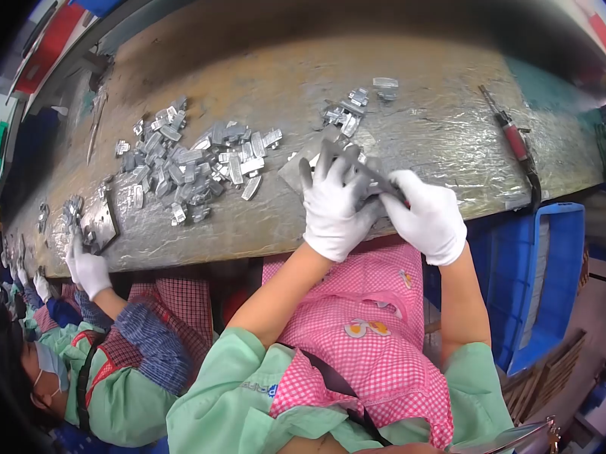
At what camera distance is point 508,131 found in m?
0.31

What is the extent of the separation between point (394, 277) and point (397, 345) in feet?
0.60

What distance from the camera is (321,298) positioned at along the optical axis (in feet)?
1.37

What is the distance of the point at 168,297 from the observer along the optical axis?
577 mm

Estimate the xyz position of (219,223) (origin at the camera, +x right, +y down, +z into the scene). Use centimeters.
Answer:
(-15.1, -0.5, 40.1)

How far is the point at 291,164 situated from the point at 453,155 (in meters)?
0.30

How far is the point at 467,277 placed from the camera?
23.9 centimetres

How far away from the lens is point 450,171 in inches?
13.82

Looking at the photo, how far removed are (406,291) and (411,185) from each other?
250 mm

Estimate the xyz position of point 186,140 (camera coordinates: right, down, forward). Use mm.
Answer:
(-236, -169, 399)

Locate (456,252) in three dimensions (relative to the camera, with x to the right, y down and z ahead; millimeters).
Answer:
(175, 31, 225)

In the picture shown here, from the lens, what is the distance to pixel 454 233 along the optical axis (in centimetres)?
22.4

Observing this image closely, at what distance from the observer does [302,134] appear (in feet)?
1.24

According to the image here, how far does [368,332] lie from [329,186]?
201 millimetres

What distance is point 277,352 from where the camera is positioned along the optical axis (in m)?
0.25

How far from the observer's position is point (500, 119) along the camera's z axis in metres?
0.32

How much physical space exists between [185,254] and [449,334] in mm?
487

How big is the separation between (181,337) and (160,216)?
13.51 inches
